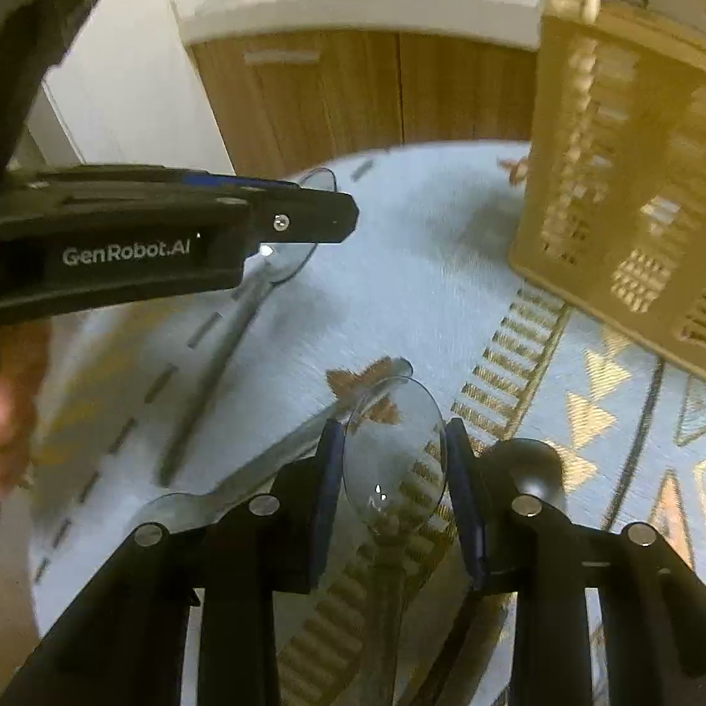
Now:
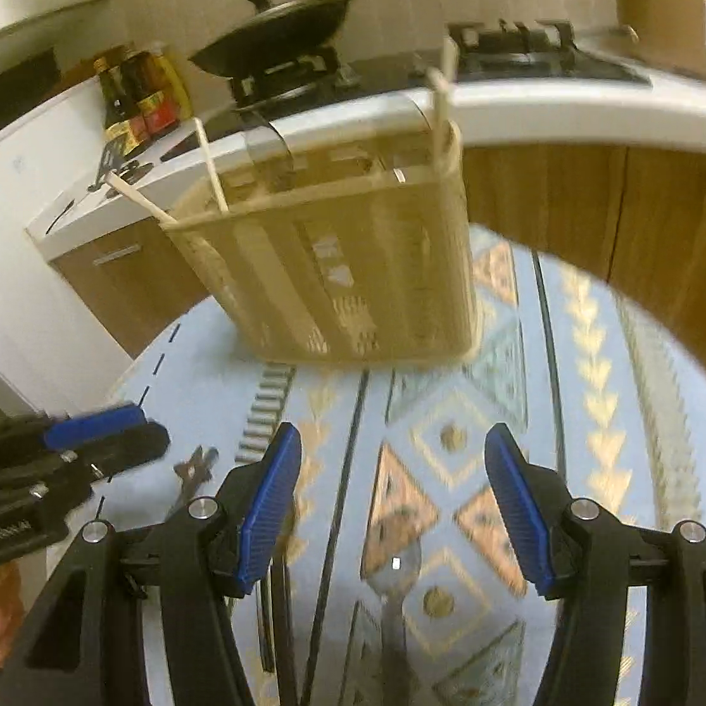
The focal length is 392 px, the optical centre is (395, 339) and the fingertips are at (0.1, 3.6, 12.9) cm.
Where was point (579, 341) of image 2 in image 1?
out of view
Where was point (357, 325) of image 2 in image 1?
out of view
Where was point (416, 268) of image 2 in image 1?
out of view
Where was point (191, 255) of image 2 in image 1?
[568, 74]
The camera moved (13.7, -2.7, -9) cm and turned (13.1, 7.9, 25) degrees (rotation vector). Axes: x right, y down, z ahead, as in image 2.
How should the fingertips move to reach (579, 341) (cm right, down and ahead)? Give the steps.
Same point in image 1: out of view, so can't triangulate
Depth by eye ≈ 25.0 cm
Right of the camera ≈ 12.7 cm
Down from the camera ≈ 0.1 cm
Offset = (right, down, depth) - fingertips = (12.7, 0.1, 25.0) - (0.1, 3.6, 12.9) = (12.6, -3.5, 12.1) cm
Would closing now pinch that exact spot? no
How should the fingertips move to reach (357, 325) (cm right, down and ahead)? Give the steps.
Same point in image 1: out of view, so can't triangulate
Depth by eye ≈ 24.6 cm
Right of the camera = (x - centre x) × depth / focal length = (357 - 395) × 24.6 / 392 = -2.4 cm
Down from the camera = (y - centre y) × depth / focal length = (325 - 339) × 24.6 / 392 = -0.9 cm
Offset = (right, down, depth) - fingertips = (-2.4, -0.9, 24.6) - (0.1, 3.6, 12.9) = (-2.5, -4.5, 11.7) cm
Would closing now pinch that exact spot? no
